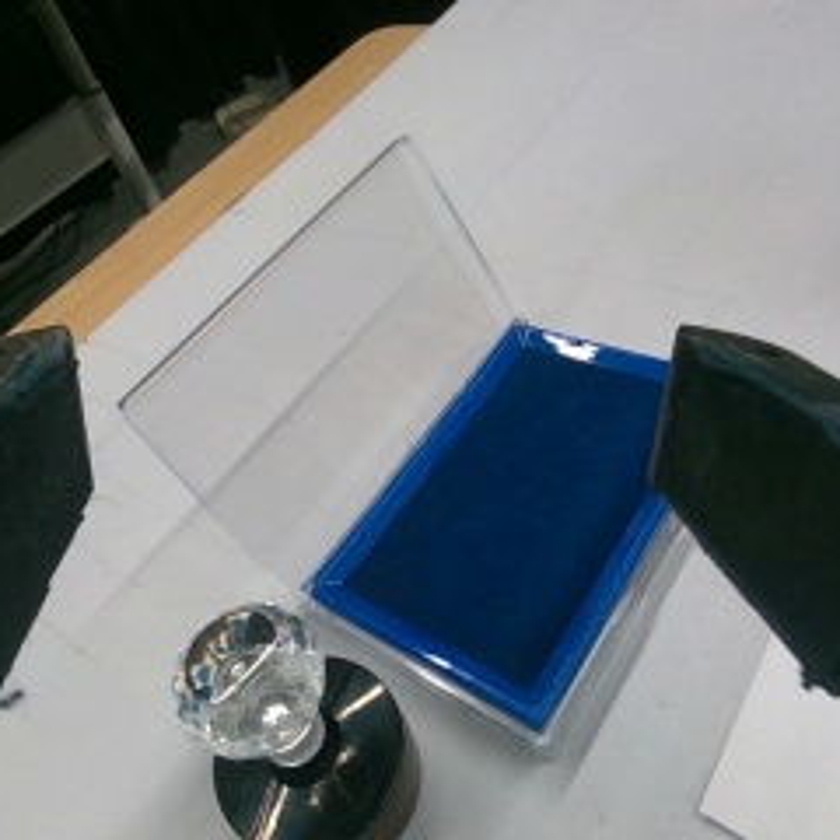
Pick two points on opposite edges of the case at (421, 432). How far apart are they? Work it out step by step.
Actual size ≈ 15.4 cm
Opposite edges: (248, 283), (645, 626)
Apparent size = √((645 − 248)² + (626 − 283)²) = 525 px
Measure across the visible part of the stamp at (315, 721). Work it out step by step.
Actual size ≈ 5.1 cm
Opposite edges: (215, 772), (387, 686)
Apparent size = √((387 − 215)² + (772 − 686)²) = 192 px
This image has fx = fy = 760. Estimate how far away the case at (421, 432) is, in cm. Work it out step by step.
Depth = focal length × actual size ÷ apparent size = 760 × 15.4 ÷ 525 = 22.3 cm
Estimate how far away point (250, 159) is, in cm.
53.1
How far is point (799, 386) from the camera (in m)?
0.082
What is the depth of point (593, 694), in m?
0.207
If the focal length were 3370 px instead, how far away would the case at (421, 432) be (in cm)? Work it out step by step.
Depth = focal length × actual size ÷ apparent size = 3370 × 15.4 ÷ 525 = 98.9 cm
